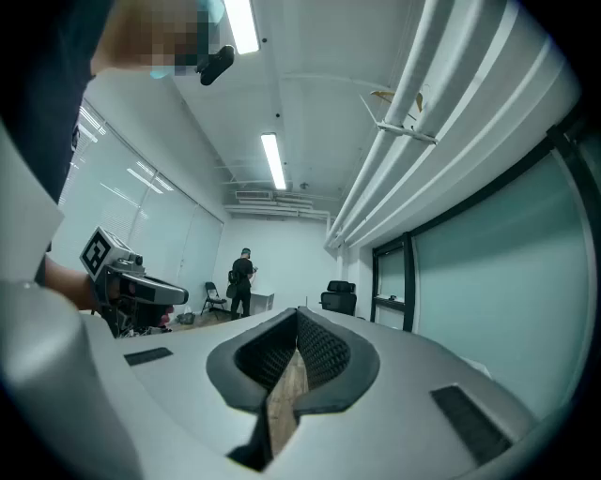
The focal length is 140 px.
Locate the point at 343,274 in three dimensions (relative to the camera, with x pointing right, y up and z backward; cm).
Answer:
(101.6, -83.1, -303.8)

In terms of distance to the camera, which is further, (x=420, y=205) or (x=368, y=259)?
(x=368, y=259)

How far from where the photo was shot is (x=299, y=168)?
2.795 meters

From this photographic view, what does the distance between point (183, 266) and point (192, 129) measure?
2755mm

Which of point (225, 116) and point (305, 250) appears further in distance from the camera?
point (305, 250)

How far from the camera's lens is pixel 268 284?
3.433 meters

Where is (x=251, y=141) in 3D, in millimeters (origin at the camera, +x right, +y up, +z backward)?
(-898, 1857, -2349)

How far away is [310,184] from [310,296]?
2.769 m

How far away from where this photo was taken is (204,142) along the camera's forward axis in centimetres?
245.5

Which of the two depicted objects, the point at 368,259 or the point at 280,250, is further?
the point at 280,250

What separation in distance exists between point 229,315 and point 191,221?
7.791ft

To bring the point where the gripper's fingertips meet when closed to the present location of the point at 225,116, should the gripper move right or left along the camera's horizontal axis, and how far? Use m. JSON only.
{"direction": "left", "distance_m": 1.232}

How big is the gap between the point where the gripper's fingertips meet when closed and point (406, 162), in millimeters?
1231

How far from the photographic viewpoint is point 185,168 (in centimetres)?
213.9

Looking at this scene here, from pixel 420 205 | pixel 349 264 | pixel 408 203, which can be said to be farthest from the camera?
pixel 349 264

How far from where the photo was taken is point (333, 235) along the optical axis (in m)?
2.675

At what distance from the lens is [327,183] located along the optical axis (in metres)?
3.183

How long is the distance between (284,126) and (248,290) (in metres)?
3.128

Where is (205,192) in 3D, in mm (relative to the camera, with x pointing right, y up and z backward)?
(-2113, 1020, -2819)

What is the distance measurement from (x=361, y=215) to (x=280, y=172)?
1.497 metres

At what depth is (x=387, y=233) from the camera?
5.457ft

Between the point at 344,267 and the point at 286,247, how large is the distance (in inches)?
60.63

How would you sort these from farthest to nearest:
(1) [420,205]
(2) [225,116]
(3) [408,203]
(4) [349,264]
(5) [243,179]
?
(5) [243,179] → (4) [349,264] → (2) [225,116] → (3) [408,203] → (1) [420,205]

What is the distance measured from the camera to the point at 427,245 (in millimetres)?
1229

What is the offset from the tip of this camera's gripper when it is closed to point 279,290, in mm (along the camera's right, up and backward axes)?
(-456, -1272, -3290)

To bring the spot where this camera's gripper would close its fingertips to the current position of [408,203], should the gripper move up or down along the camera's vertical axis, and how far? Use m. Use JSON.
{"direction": "up", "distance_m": 0.383}

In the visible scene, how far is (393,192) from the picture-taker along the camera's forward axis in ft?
4.056
